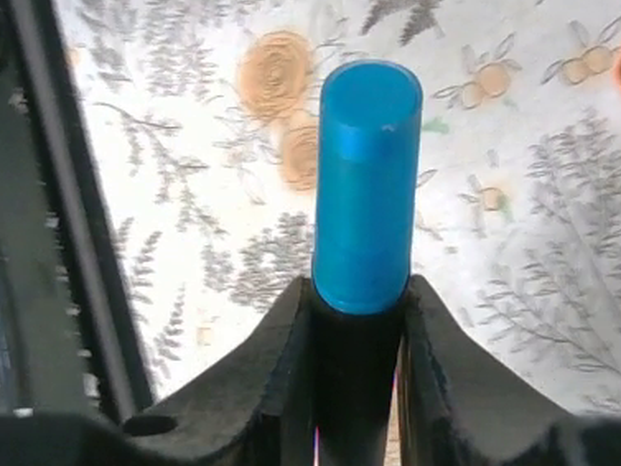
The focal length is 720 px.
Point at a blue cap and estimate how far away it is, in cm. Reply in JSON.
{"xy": [373, 96], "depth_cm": 10.1}
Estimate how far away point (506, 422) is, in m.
0.07
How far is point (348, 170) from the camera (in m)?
0.10
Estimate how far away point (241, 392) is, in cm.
8.5
